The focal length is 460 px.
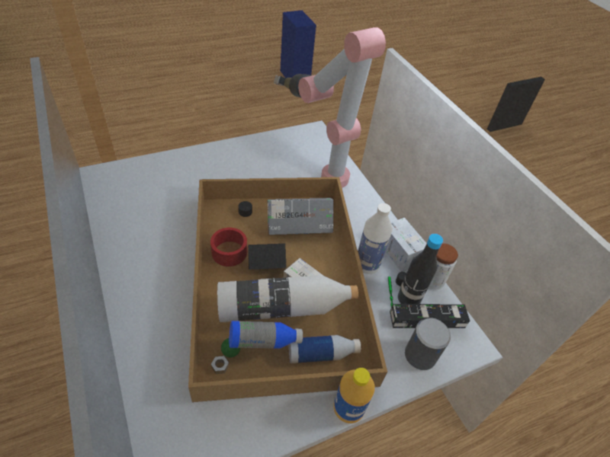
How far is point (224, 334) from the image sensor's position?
104.8 cm

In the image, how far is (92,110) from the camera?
176.5 centimetres

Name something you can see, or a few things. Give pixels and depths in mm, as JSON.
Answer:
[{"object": "box", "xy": [267, 256], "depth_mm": 1140}, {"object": "bottle", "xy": [322, 349], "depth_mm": 989}]

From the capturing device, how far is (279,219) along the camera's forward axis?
1229mm

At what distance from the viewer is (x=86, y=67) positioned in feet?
5.385

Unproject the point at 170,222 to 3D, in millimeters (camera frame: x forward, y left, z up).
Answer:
(1267, 372, 18)

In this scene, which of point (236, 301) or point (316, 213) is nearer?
point (236, 301)

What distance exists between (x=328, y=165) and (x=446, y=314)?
58.7cm

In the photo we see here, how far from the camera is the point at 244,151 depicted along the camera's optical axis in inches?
59.02

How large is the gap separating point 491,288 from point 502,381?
31.3 centimetres

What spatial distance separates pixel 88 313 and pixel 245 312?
0.315 metres

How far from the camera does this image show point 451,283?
156.1 cm

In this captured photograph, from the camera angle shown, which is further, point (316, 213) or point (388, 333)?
point (316, 213)

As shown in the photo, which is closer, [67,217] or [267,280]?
[67,217]

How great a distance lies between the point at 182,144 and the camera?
2680 mm

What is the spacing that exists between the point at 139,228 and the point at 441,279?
0.805m

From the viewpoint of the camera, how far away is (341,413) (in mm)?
919

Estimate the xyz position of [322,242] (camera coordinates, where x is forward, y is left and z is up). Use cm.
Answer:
(125.9, -4.9, -3.9)
